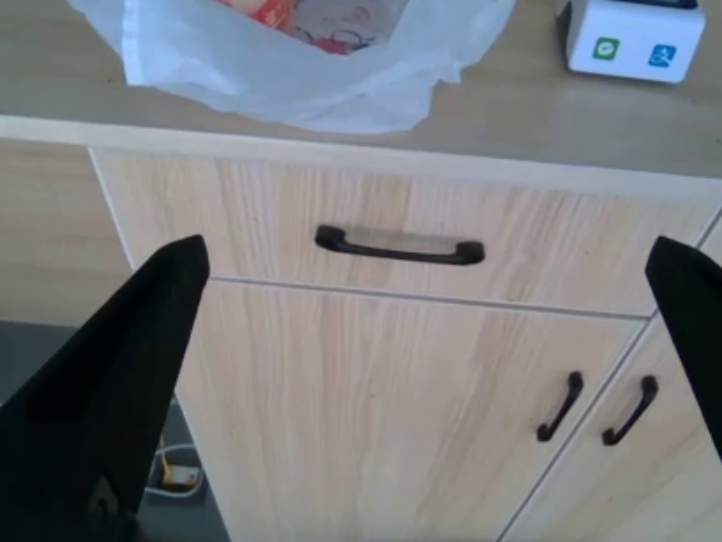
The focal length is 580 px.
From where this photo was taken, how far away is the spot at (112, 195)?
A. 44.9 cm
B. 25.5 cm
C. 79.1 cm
A. 44.9 cm
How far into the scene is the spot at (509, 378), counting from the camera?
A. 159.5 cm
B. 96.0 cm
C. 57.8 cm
C. 57.8 cm
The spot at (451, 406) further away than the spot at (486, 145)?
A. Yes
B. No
A. Yes
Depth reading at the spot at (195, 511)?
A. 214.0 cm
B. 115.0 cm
B. 115.0 cm
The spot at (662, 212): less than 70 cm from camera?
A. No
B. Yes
B. Yes
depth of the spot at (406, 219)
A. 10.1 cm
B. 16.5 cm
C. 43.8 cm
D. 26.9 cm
C. 43.8 cm
